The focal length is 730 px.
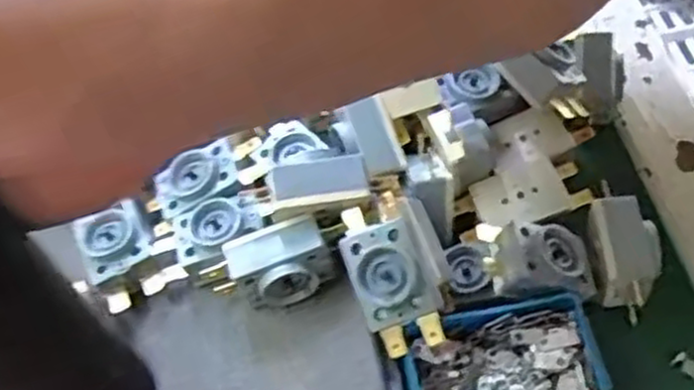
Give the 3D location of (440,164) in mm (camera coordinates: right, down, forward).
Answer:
(40, -13, 313)

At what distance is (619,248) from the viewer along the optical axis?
29.2cm

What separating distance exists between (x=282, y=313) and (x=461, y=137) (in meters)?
0.104

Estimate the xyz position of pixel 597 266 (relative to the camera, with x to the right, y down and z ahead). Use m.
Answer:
(0.104, 0.030, 0.303)

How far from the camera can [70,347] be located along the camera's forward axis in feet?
0.562

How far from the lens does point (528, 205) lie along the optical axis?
0.312 meters

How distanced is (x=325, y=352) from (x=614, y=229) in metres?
0.127

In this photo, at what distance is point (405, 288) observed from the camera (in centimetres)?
26.9

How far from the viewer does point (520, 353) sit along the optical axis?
28.0 cm

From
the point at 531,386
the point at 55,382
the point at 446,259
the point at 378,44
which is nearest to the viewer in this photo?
the point at 55,382

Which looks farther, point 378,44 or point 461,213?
point 461,213

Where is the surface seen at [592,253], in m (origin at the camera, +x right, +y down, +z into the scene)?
(0.102, 0.024, 0.305)

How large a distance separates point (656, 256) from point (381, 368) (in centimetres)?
11.7

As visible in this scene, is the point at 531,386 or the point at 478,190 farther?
the point at 478,190

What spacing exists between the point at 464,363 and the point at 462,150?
87mm

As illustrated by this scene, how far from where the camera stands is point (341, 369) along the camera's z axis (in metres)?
0.276

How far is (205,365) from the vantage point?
0.285 m

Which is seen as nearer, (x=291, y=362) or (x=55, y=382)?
(x=55, y=382)

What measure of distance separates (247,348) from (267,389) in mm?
20

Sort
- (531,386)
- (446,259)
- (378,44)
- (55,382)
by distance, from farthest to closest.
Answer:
(446,259) → (531,386) → (378,44) → (55,382)

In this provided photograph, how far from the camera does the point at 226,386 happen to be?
0.278 meters

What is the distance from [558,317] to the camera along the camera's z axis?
0.924ft

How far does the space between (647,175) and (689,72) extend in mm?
364
